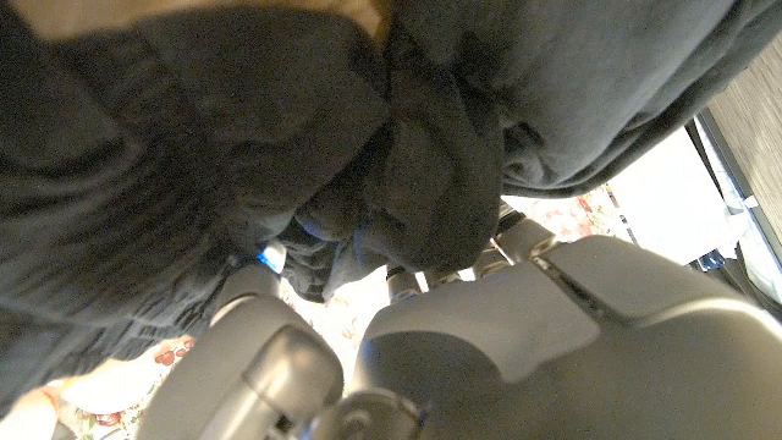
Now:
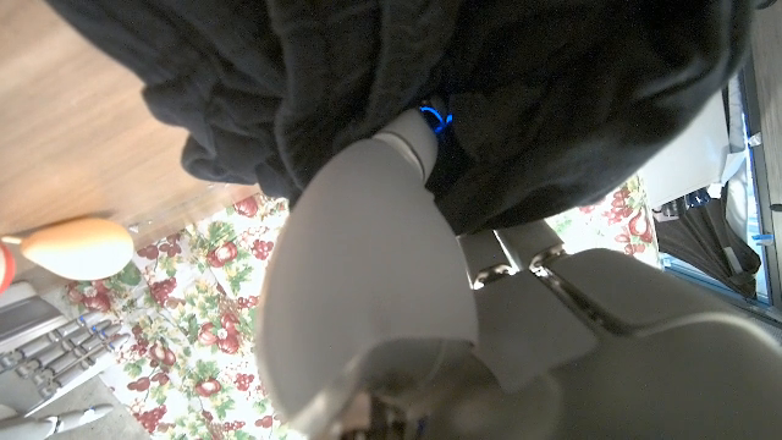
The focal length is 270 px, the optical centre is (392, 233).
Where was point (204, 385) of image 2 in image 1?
out of view
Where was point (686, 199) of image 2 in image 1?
[700, 262]
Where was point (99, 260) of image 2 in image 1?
[125, 392]
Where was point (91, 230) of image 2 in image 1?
[123, 362]
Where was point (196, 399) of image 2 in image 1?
out of view
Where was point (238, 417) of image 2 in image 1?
out of view
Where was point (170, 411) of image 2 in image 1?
out of view
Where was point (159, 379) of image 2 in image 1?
out of view
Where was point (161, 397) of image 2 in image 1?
out of view
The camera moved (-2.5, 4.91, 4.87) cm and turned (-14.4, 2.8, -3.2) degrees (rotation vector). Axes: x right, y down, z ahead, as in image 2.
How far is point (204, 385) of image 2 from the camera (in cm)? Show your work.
Same point in image 1: out of view, so can't triangulate
Depth ≈ 86.0 cm
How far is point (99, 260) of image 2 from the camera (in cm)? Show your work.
Same point in image 1: (125, 392)
Lens distortion: small, but non-square pixels can throw off triangulation
Depth ≈ 32.3 cm
